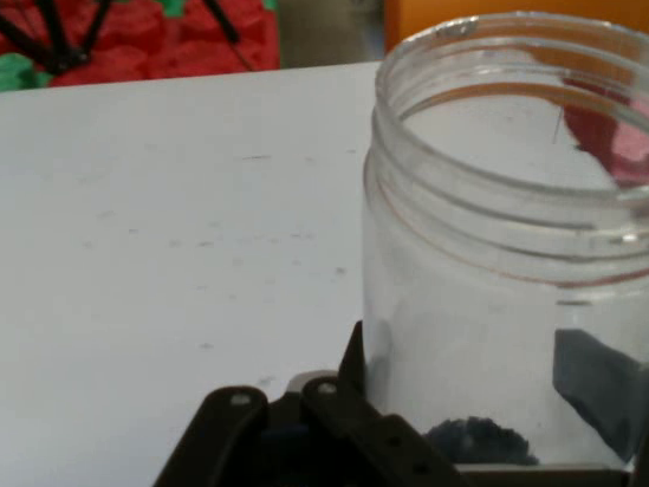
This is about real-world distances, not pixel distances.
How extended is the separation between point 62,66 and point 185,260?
1.509 ft

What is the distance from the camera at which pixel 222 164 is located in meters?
0.65

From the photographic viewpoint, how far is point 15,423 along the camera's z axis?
0.45 m

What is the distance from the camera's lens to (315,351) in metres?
0.48

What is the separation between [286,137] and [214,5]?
1.048 ft

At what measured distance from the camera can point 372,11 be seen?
2.10 meters

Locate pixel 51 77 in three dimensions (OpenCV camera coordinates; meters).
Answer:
(-0.352, -0.215, 0.933)

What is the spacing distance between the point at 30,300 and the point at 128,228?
3.76 inches

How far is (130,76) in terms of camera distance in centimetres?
90.6

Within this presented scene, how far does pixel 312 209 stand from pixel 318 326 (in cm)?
13.1

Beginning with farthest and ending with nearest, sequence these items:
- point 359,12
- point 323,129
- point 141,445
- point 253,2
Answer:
1. point 359,12
2. point 253,2
3. point 323,129
4. point 141,445

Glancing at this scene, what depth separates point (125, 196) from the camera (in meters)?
0.62

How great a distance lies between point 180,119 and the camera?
71.6 cm

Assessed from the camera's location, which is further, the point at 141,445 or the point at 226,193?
the point at 226,193

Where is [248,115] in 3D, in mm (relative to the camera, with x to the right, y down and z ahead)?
(-76, -129, 715)

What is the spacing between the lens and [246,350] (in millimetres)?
486

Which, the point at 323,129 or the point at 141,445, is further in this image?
the point at 323,129

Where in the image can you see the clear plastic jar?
[526,241]
